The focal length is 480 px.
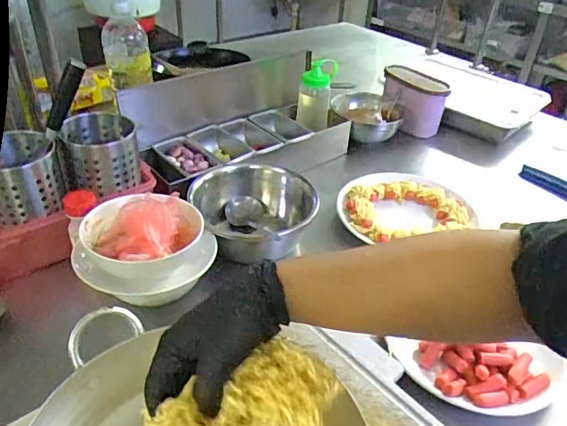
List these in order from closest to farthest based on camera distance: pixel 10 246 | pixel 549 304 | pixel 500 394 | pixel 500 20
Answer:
1. pixel 549 304
2. pixel 500 394
3. pixel 10 246
4. pixel 500 20

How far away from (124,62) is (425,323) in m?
0.84

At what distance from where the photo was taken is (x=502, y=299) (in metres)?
0.37

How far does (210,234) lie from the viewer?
0.72 meters

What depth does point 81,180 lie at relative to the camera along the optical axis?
77.6 cm

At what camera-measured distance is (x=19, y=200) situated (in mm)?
713

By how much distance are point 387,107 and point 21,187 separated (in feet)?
2.79

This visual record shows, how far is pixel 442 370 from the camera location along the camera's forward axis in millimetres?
602

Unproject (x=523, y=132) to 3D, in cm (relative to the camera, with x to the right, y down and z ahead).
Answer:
(63.3, -21.2, 125.5)

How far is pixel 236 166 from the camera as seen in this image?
35.22 inches

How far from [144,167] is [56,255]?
0.695 feet

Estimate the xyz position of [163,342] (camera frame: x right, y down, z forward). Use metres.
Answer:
(-0.094, 0.102, 0.372)

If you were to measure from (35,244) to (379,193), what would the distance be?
0.63 metres

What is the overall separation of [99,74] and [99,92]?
0.05 metres

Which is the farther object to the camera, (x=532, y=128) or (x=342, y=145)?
(x=532, y=128)

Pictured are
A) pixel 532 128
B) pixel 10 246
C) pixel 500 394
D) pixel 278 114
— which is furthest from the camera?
pixel 532 128

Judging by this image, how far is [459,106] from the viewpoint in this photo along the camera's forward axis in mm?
1195

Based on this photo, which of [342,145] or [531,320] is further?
[342,145]

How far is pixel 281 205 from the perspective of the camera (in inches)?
35.08

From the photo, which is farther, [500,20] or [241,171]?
[500,20]

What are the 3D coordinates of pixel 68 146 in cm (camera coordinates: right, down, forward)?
(-33.8, -10.4, 74.8)

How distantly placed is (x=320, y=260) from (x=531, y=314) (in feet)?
0.54

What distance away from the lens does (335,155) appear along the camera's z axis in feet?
3.78
